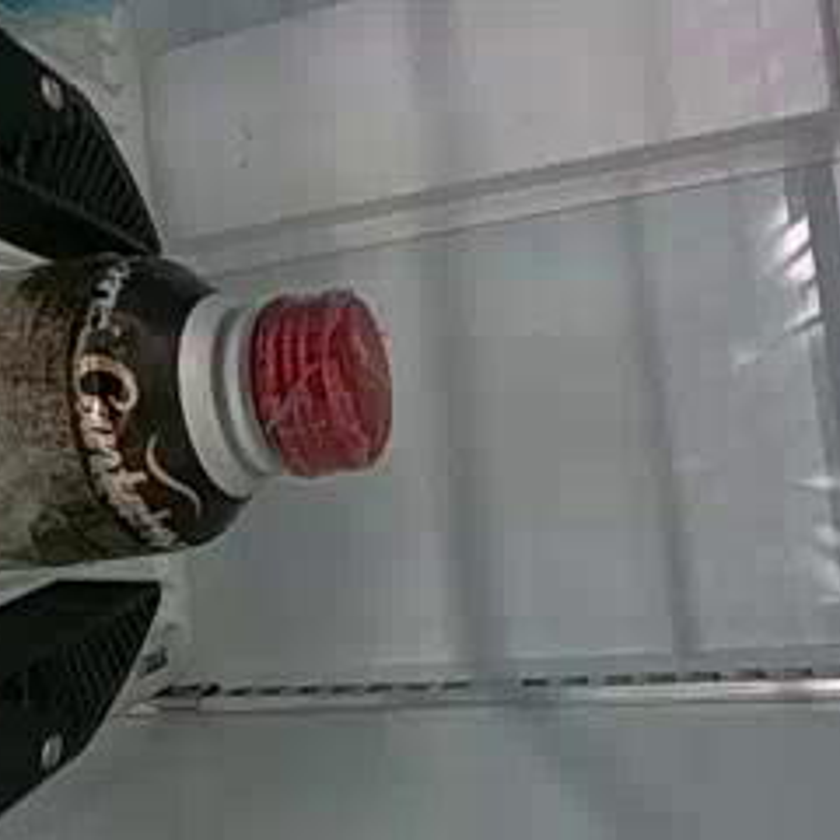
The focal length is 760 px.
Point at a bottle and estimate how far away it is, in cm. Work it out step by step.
Pixel: (47, 414)
Edges: (66, 265), (103, 557)
Span in pixels = sqrt((103 - 66)^2 + (557 - 265)^2) = 294 px
Physical span: about 6.0 cm
Depth = focal length * physical span / span in pixels = 760 * 6.0 / 294 = 15.5 cm
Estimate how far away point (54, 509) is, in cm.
14.9
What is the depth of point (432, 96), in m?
0.30
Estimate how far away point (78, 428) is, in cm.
14.1
